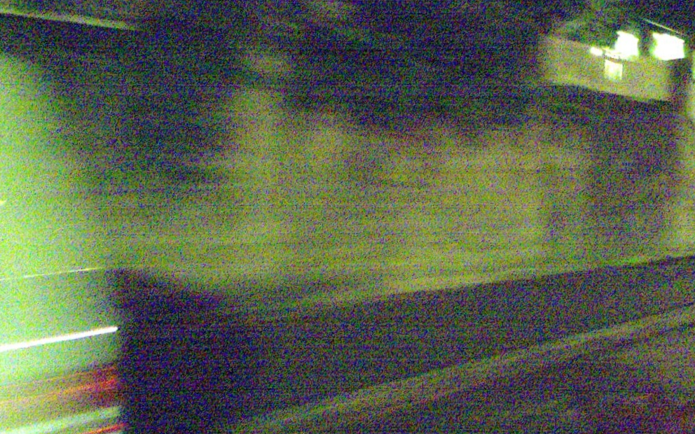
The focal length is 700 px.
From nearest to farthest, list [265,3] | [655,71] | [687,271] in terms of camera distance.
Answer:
[265,3] → [687,271] → [655,71]

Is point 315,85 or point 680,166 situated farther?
point 680,166

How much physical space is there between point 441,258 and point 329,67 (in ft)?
8.27

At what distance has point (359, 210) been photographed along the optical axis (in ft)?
23.7

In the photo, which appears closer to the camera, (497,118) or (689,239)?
(497,118)

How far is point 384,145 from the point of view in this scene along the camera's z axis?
738 cm

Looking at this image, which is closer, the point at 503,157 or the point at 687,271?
the point at 503,157

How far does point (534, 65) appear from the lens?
8.80 metres

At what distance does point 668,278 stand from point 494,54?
11.9 feet

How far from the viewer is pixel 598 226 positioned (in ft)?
32.0

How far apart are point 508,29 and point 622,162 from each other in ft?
10.0

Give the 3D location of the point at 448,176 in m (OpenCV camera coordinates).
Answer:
(1.18, -0.45, 7.98)

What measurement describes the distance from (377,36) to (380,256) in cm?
221

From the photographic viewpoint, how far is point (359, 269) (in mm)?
7199

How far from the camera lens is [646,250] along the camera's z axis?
1056cm

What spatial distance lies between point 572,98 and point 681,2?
38.5 feet

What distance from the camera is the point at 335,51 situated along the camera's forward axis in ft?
22.7

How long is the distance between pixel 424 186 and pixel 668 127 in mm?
5464

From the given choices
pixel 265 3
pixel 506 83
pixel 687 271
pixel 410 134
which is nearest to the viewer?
pixel 265 3

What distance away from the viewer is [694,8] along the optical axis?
18.9 metres

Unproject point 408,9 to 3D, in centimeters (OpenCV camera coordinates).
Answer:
(64, -209, 712)

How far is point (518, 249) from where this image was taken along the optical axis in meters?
8.72

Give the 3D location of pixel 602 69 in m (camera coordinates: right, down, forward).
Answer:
(3.76, -2.09, 9.95)
